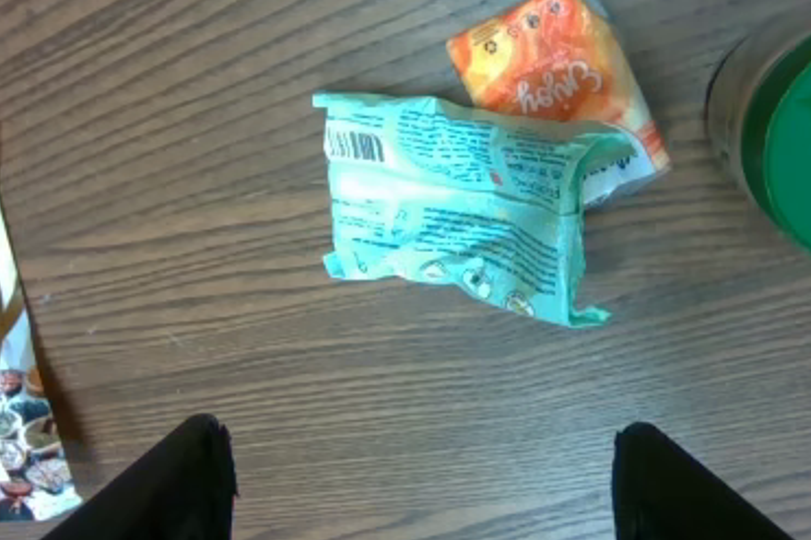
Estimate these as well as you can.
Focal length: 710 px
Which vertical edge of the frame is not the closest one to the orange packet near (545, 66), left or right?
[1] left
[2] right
1
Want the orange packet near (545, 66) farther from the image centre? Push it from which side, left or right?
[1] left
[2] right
1
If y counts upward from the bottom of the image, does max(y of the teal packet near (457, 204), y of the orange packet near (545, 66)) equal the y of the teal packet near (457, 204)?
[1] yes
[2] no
2
